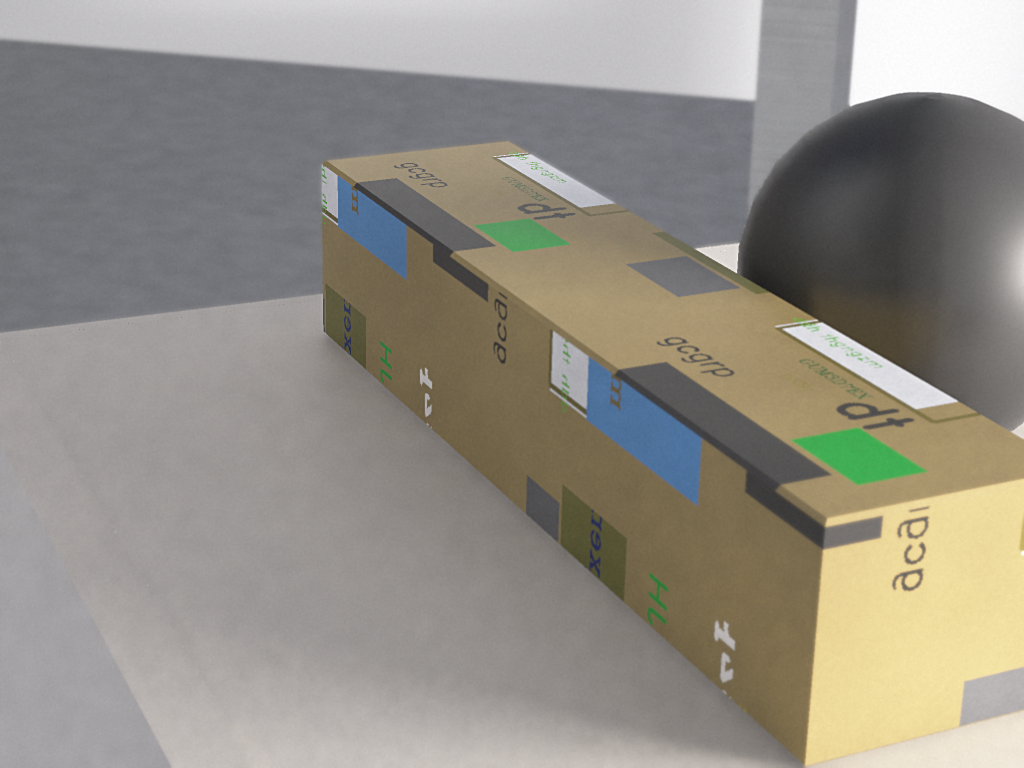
The camera is separated from the box located at (x=693, y=443) by 31.3 cm.
Along the camera's viewing axis, the spot at pixel (x=964, y=242) is 36.2 cm out.
A straight line from the spot at pixel (x=523, y=487) to the spot at pixel (x=964, y=242) would be 8.6 cm long.
